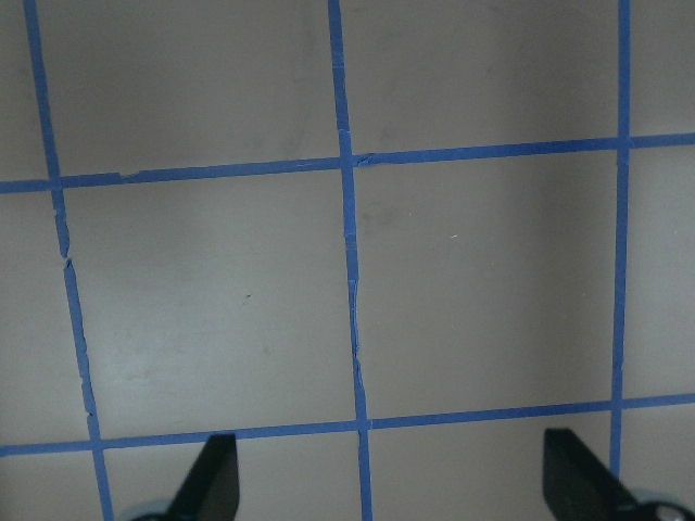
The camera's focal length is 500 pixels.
Q1. distance from camera to the spot at x=632, y=394? Use cm. Answer in a sentence.
A1. From the lens, the spot at x=632, y=394 is about 46.7 centimetres away.

Q2. Guess how far the spot at x=138, y=261 is from the lens. Use cm. Answer in a sentence.
A2. Along the camera's viewing axis, the spot at x=138, y=261 is 43.3 centimetres out.

Q3. What's the depth of the spot at x=281, y=187 in this frame? Use cm. Answer in a sentence.
A3. The estimated depth of the spot at x=281, y=187 from the camera is 42.7 centimetres.

Q4. Less than 20 centimetres between the lens and the spot at x=451, y=124?
A4. Nope

